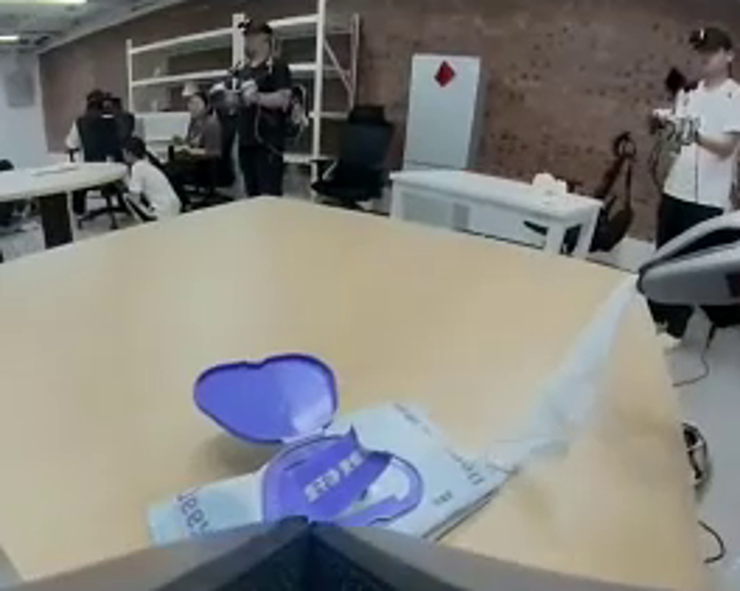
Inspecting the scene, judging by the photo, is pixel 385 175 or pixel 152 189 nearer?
pixel 152 189

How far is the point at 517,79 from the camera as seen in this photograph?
350.0 cm

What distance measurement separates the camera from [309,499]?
0.218m

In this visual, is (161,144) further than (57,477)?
Yes

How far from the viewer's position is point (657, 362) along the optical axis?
1.750ft

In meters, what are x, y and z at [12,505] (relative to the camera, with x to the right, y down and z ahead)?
(-0.252, 0.152, 0.216)

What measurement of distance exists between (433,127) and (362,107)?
2.581ft

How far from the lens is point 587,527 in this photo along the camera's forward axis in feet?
0.909

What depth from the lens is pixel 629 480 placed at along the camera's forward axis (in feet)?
1.068

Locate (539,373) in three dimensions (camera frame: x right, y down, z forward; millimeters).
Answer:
(197, 88, 475)

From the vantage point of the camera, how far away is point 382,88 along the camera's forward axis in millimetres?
4065

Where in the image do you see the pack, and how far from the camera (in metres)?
[334,477], 0.231 metres

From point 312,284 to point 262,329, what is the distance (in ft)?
0.540

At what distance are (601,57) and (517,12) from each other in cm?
80.4

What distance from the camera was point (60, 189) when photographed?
56.27 inches

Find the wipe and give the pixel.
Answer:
(573, 393)

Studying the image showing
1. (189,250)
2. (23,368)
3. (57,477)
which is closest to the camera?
(57,477)

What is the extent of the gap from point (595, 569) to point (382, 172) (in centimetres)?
379.6

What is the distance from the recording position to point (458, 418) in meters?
0.386
